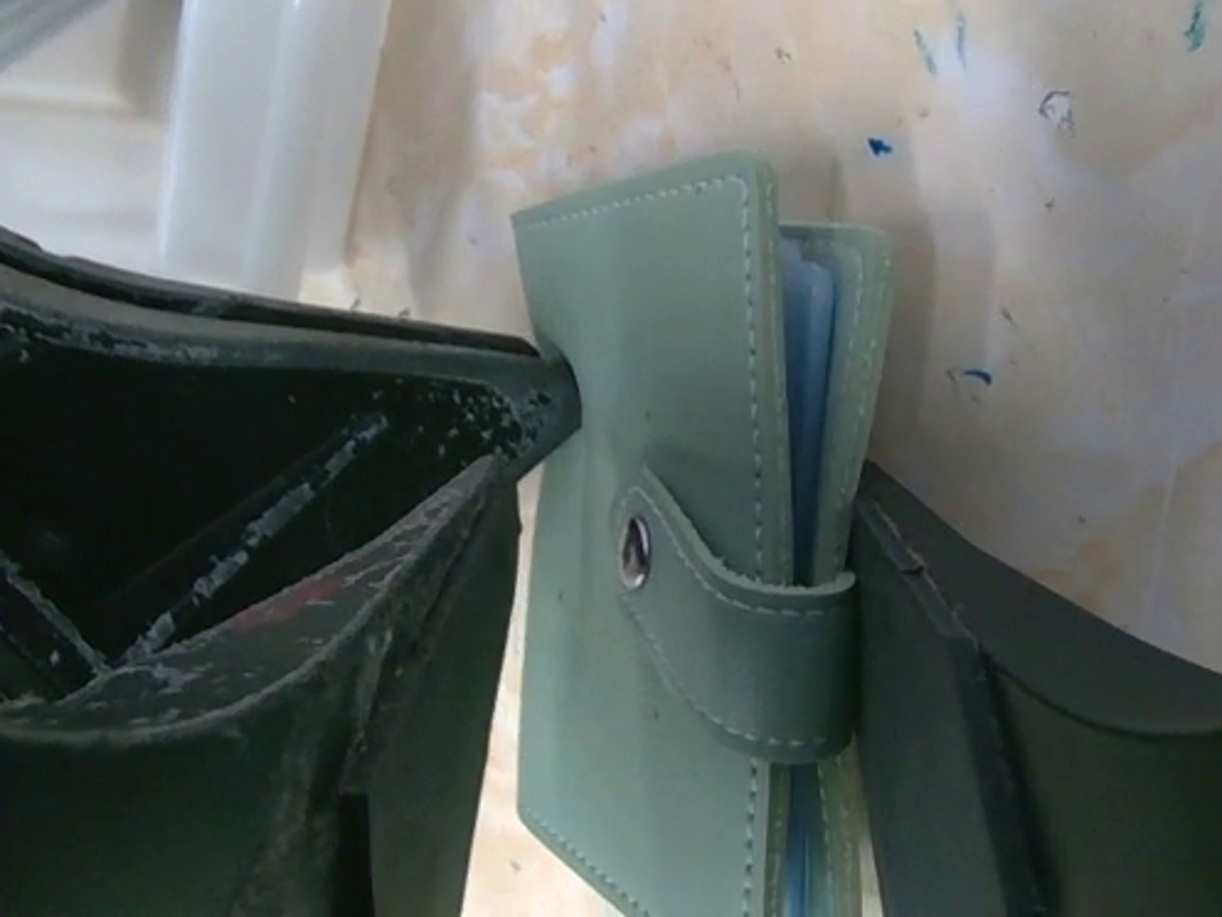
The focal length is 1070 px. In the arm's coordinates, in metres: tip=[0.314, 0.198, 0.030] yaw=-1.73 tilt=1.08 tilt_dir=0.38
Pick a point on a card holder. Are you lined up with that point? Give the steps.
Card holder: pixel (688, 782)
Going straight down, the gripper lands at: (679, 479)
Gap right in the image ~ 0.004 m
Gap up in the image ~ -0.041 m
Image right, in the arm's axes = (cos(yaw), sin(yaw)) = (cos(-1.73), sin(-1.73)) = (-0.159, -0.987)
Image up, in the arm's axes = (-sin(yaw), cos(yaw)) = (0.987, -0.159)
Move = gap right * image right + gap up * image up = 0.004 * (-0.159, -0.987) + (-0.041) * (0.987, -0.159) = (-0.041, 0.003) m
New position = tip + move = (0.314, 0.198) + (-0.041, 0.003) = (0.273, 0.201) m
Distance to move = sqrt((-0.041)**2 + 0.003**2) = 0.041 m
Lined up (within 0.02 m)? 0.041 >= 0.02, so no
